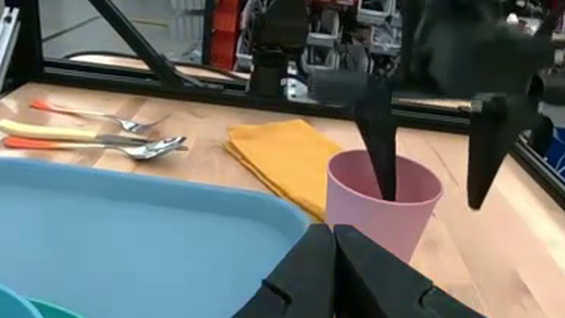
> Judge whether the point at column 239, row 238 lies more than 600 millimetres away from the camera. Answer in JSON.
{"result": false}
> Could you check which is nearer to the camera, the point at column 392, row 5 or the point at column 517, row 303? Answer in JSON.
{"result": "point at column 517, row 303"}
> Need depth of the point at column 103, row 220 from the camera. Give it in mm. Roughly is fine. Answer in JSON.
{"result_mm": 436}
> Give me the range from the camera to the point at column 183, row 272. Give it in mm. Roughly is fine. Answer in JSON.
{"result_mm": 386}
